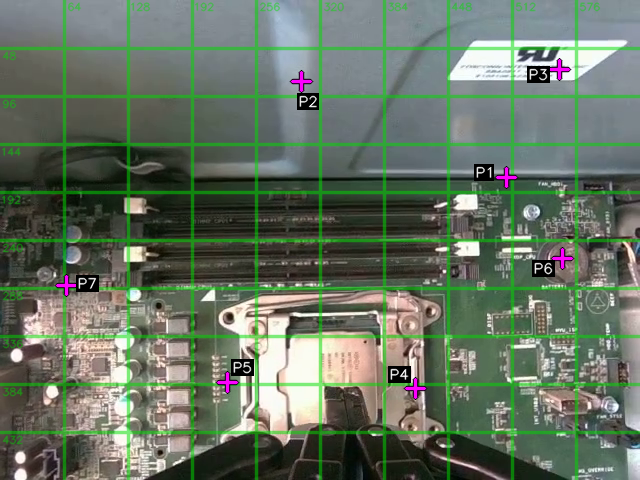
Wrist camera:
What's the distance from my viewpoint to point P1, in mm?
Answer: 193
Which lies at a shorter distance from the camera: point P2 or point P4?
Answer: point P2
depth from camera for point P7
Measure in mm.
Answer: 178
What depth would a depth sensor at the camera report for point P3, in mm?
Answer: 85
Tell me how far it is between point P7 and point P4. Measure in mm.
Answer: 165
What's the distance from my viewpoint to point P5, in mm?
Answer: 180
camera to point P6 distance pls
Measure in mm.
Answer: 186
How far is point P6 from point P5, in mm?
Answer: 167
